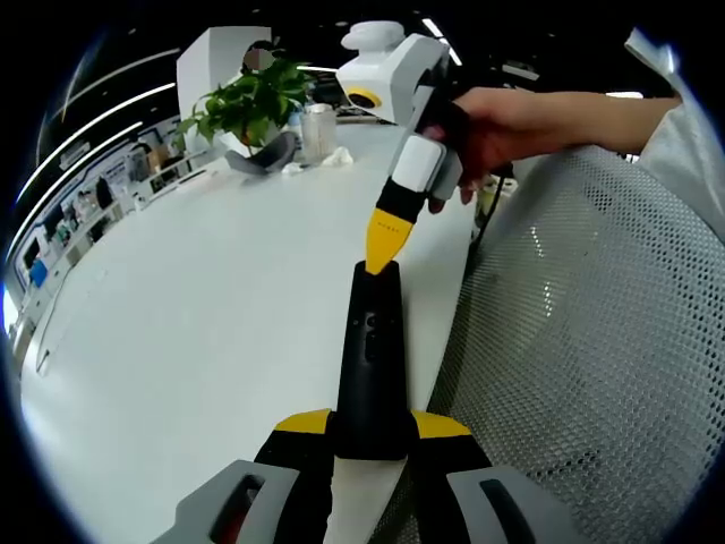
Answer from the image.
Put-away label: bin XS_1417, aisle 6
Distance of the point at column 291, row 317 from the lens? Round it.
0.17 m.
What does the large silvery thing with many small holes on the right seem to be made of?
Metal mesh
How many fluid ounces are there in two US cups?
There are 16 US fluid ounces in two US cups.
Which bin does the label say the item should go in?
The label says it should go in bin XS_1417.
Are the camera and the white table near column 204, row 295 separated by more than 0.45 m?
No.
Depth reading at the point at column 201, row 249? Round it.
0.25 m.
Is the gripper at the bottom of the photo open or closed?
It is closed around a long black object.
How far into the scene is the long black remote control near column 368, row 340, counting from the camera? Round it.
0.14 m.
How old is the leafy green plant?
Can't tell from the photo
